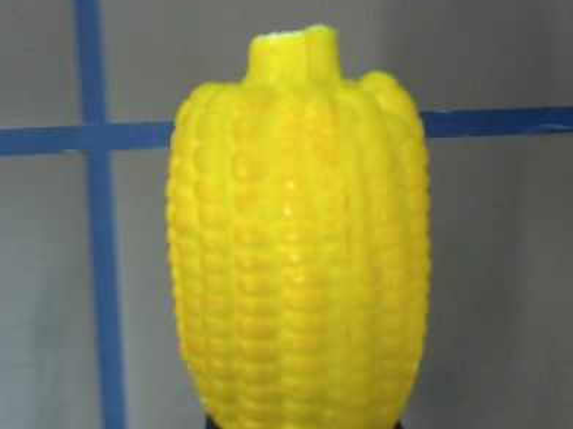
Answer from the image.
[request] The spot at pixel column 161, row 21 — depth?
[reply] Approx. 24.4 cm
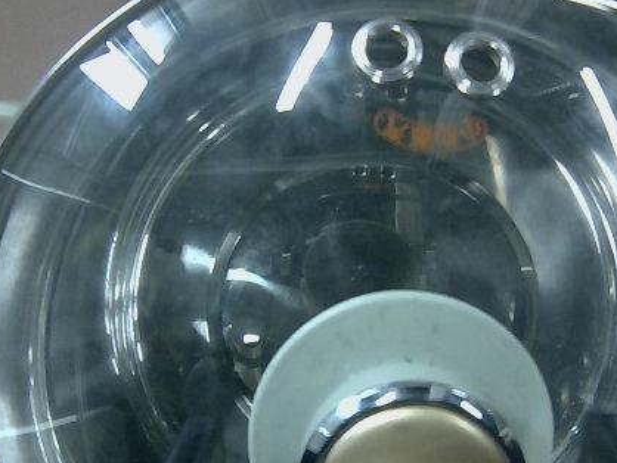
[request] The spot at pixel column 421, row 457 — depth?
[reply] Approx. 12.4 cm
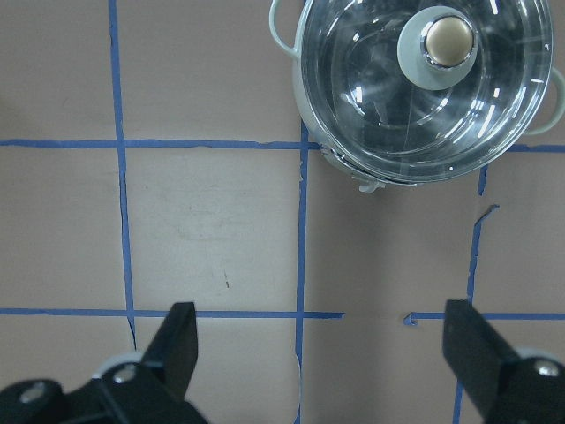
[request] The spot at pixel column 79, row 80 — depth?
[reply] Approx. 51.8 cm
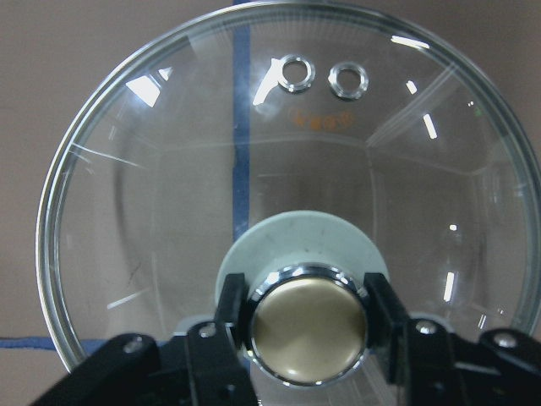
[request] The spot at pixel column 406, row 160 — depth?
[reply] Approx. 24.7 cm
